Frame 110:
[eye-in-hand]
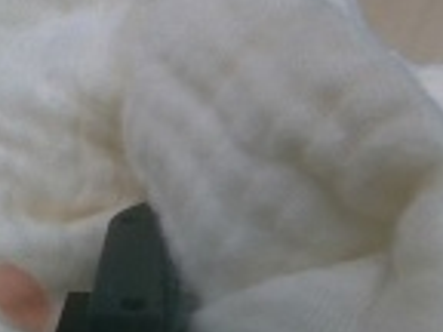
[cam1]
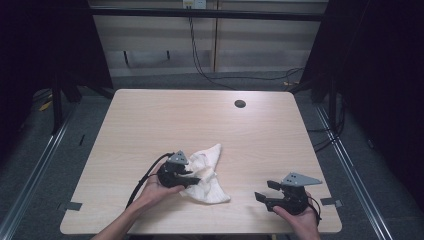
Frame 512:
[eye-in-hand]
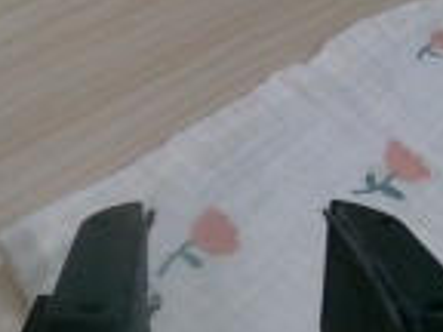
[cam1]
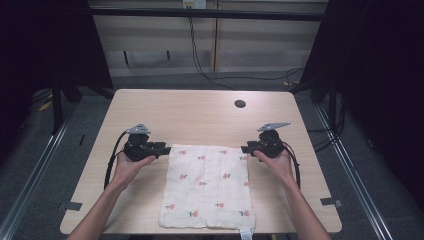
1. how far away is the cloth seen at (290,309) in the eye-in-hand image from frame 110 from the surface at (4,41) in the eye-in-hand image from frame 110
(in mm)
64 mm.
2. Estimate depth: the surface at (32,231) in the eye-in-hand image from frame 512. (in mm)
177 mm.
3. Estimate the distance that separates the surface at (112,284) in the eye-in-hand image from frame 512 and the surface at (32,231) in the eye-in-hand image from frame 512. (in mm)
106 mm.
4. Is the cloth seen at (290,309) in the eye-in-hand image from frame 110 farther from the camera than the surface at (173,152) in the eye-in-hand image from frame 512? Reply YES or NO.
NO.
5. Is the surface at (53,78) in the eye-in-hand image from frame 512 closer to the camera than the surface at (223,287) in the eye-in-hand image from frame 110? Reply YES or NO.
NO.
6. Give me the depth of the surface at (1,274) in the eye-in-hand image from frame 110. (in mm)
87 mm.
